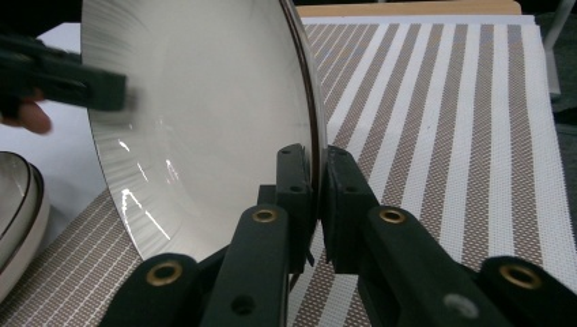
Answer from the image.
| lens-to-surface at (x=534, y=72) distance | 0.233 metres. |
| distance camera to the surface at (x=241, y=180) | 0.151 metres. |
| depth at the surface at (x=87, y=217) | 0.218 metres. |
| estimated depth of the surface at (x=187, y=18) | 0.142 metres. |
